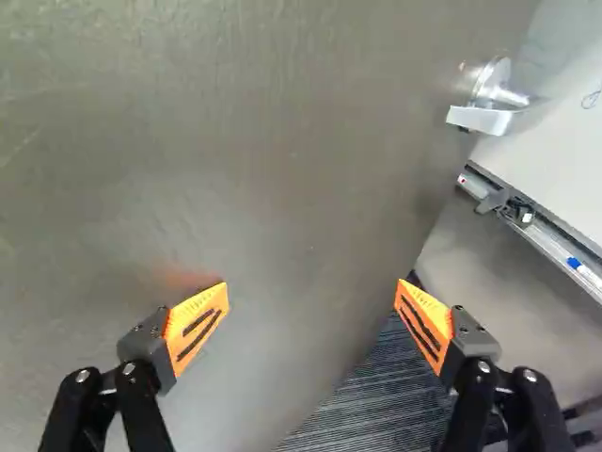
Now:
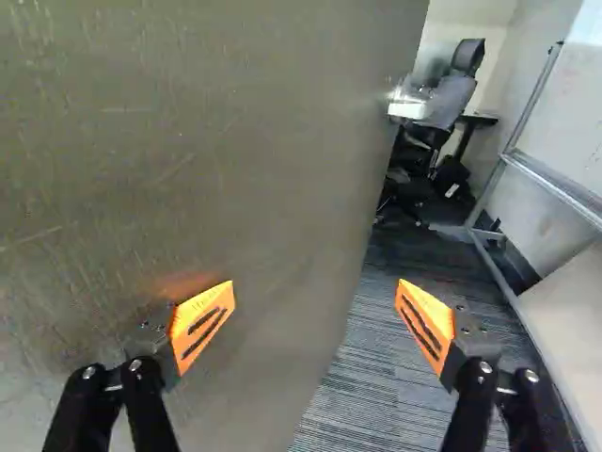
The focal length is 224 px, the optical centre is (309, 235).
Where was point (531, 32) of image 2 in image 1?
out of view
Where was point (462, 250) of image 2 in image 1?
hidden
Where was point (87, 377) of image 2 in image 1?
on the gripper
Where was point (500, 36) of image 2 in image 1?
out of view
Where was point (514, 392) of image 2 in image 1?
on the gripper
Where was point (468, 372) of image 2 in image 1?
on the gripper
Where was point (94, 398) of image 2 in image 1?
on the gripper
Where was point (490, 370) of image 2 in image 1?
on the gripper
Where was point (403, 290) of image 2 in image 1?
on the gripper
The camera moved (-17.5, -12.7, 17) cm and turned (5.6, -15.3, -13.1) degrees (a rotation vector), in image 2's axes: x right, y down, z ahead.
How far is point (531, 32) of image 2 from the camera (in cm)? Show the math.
In image 1: out of view, so can't triangulate
Estimated depth ≈ 166.2 cm
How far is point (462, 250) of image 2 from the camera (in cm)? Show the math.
In image 1: hidden, so can't triangulate
Estimated depth ≈ 162.7 cm
